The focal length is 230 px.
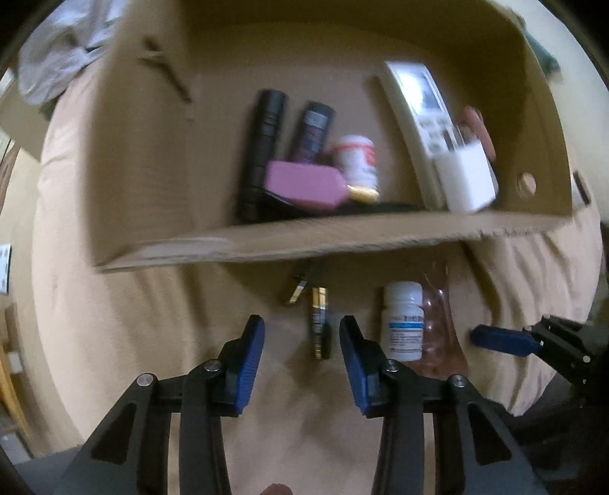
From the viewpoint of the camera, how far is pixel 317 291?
0.439ft

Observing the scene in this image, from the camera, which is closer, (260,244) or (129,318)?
(260,244)

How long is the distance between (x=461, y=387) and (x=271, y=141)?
5.98 inches

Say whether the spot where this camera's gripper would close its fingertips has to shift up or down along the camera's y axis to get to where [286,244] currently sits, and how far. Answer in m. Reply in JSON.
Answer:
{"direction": "up", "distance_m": 0.038}

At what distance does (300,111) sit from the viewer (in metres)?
0.137

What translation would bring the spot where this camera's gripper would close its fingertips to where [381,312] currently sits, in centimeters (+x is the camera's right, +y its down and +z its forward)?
(5.0, -0.1, 0.8)

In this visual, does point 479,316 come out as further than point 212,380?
Yes

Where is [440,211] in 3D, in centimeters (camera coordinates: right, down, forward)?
(9.6, -3.3, 14.1)

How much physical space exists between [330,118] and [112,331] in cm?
20.4

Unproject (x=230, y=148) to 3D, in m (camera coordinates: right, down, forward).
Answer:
(-0.046, -0.071, 0.134)

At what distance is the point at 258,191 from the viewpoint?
0.126 metres

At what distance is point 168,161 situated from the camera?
9.5 centimetres

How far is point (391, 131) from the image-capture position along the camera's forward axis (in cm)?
14.8

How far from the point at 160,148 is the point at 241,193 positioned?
0.180 ft

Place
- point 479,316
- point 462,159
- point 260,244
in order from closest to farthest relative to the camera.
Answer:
point 260,244, point 462,159, point 479,316

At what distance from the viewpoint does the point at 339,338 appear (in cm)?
12.0

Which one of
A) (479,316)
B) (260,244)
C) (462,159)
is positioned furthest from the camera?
(479,316)

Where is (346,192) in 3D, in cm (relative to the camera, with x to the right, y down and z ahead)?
(2.4, -3.6, 12.1)

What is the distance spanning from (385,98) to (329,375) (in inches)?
7.92

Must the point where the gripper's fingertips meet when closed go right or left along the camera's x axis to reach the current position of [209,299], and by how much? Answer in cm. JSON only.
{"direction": "left", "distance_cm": 5.3}

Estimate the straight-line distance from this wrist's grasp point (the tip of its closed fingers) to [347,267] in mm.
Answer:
42

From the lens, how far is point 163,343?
117 mm

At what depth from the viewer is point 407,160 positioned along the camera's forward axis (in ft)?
0.505

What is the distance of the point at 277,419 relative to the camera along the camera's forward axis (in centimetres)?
11.8

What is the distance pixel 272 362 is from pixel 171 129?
0.141m

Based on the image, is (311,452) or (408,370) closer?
(408,370)

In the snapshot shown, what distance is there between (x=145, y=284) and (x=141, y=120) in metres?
0.098
